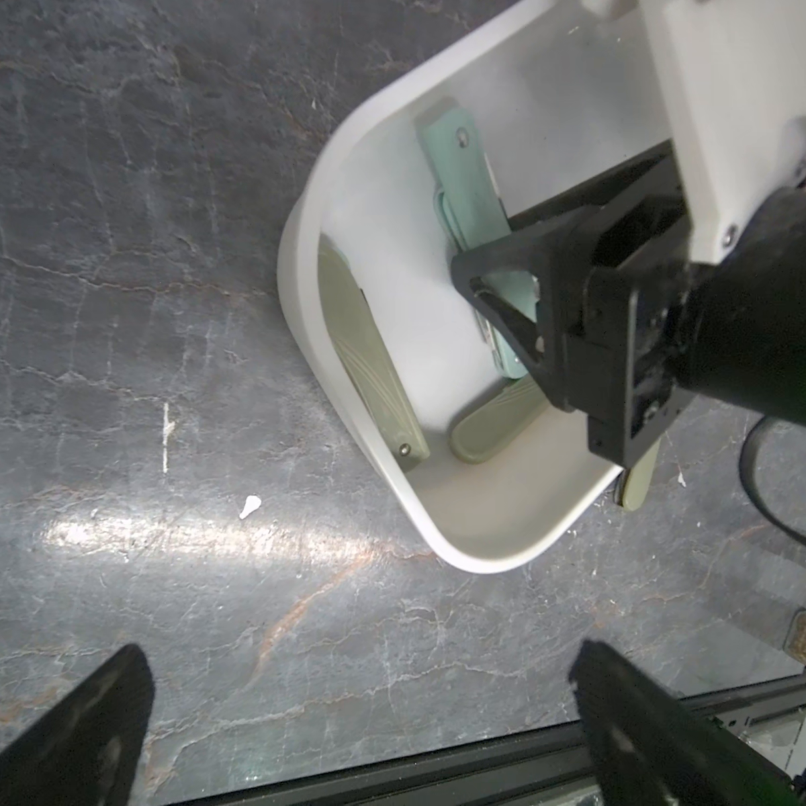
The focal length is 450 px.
[INFO] left-right and up-down from the gripper axis to the mint-green folded fruit knife @ (463, 182): Right: 4.7 cm and up: 8.1 cm
[INFO] end effector advance needed to reach the mint-green folded fruit knife @ (463, 182): 15.9 cm
